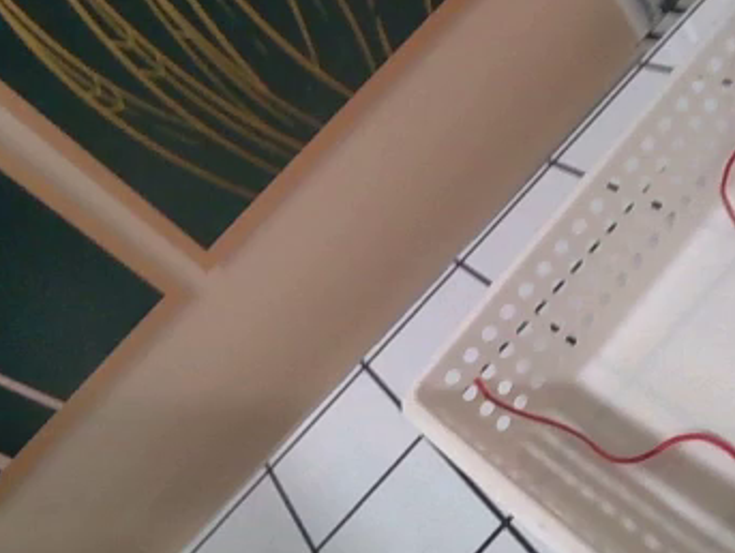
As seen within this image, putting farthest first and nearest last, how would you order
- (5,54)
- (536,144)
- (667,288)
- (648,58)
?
(536,144)
(648,58)
(5,54)
(667,288)

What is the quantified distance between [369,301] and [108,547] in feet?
0.917

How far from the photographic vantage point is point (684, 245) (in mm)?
466

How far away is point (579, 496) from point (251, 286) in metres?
0.325

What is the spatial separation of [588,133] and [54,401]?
16.75 inches

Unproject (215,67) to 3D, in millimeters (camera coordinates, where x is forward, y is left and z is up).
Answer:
(595, 100, 139)

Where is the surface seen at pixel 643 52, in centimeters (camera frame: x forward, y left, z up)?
(64.4, -21.4, 17.3)

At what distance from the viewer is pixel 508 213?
608mm

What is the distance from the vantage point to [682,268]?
459 millimetres

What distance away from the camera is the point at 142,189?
60.1cm

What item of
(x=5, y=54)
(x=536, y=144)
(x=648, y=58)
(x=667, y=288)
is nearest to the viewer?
(x=667, y=288)

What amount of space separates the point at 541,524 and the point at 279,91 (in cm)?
39.5

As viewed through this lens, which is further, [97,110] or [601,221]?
[97,110]

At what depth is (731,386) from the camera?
0.390 m

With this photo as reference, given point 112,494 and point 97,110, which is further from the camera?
point 112,494

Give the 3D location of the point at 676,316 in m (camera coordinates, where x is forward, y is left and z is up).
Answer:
(0.440, -0.166, -0.021)

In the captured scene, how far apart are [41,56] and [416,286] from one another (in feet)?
0.936

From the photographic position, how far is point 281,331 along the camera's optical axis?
671 mm

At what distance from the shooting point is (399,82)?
25.41 inches

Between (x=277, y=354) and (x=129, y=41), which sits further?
(x=277, y=354)

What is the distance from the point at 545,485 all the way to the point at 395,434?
0.443 ft

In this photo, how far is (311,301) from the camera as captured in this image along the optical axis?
2.206 feet

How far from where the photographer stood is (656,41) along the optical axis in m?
0.617
